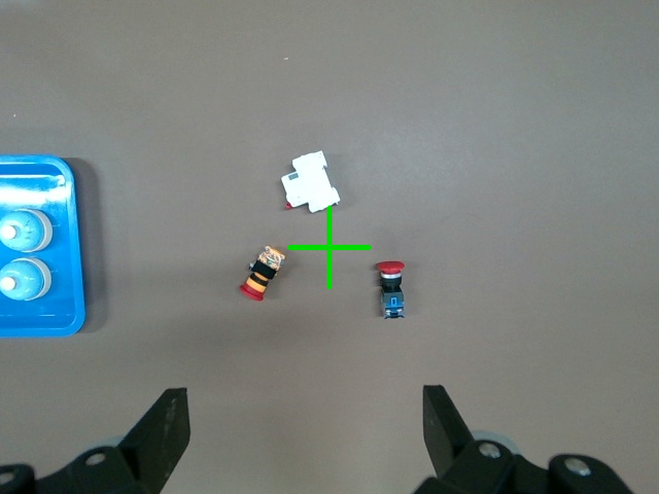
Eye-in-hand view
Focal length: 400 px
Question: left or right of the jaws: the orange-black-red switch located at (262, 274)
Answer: Left.

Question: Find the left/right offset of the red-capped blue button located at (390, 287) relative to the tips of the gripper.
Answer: Right by 98 millimeters.

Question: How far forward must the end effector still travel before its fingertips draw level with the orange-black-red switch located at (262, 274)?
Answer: 405 millimeters.

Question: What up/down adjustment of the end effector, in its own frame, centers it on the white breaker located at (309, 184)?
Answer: Up by 102 millimeters.

